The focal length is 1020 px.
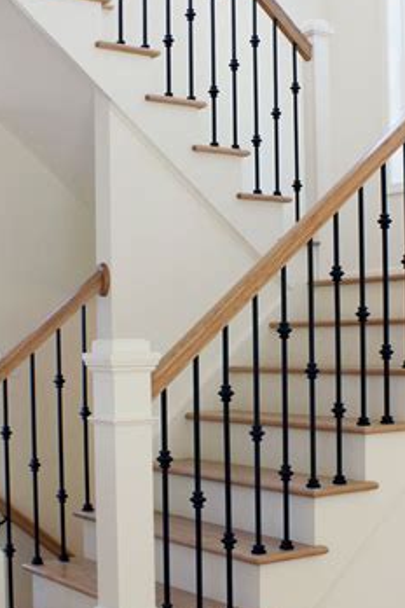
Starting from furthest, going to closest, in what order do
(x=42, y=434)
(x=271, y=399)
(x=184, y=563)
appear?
(x=42, y=434) → (x=271, y=399) → (x=184, y=563)

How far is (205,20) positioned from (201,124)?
1.51 meters

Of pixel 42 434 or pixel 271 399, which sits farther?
pixel 42 434

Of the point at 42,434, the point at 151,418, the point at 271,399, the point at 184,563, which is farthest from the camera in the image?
the point at 42,434

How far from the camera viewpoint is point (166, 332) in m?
4.38

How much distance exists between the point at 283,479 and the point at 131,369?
0.74 m

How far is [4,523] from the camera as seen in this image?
5036 mm

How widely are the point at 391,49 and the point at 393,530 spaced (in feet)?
10.6

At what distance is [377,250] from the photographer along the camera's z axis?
18.2 feet

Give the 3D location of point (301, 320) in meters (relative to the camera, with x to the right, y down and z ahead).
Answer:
(0.43, 0.07, 4.46)

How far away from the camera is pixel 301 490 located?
10.5ft

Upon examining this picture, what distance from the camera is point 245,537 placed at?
3.35 m

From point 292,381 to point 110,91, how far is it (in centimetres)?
139

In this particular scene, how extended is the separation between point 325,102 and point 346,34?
92 cm

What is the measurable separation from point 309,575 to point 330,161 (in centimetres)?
280

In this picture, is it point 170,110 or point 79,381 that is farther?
point 79,381

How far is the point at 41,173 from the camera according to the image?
17.5 feet

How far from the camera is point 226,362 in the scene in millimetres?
3149

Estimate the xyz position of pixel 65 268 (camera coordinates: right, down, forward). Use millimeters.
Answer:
(-711, -184, 5387)

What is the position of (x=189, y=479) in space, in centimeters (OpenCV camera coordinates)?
(-5, 67, 385)

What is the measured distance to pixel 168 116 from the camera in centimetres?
436

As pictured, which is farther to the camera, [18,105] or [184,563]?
[18,105]

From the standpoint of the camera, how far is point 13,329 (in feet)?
17.2
